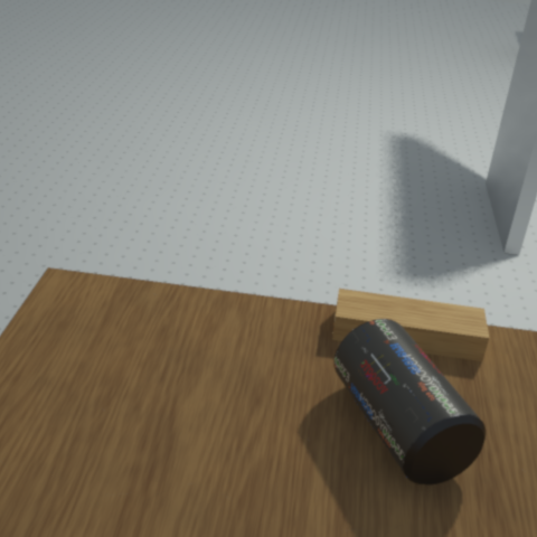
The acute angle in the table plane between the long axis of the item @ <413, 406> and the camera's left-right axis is 69 deg.
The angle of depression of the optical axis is 33 deg.
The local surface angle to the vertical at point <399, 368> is 72 deg.
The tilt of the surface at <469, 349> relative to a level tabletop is 90 deg.
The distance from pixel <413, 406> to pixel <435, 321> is 16cm.
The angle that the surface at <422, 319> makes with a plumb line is 90 deg.
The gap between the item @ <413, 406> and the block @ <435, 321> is 3cm.
